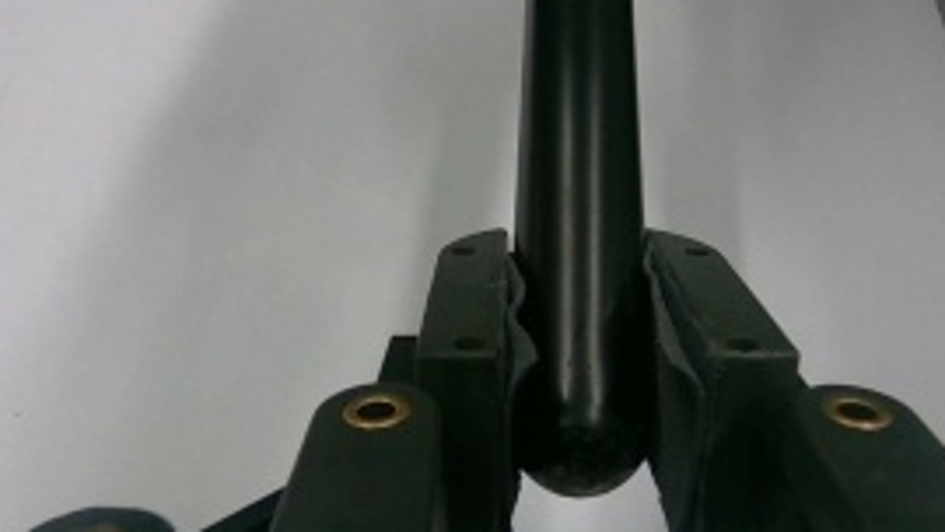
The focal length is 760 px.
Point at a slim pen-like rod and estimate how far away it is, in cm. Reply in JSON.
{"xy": [579, 225], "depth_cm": 10.4}
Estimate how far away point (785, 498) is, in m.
0.077
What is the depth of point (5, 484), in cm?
14.5
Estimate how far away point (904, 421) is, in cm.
7.4
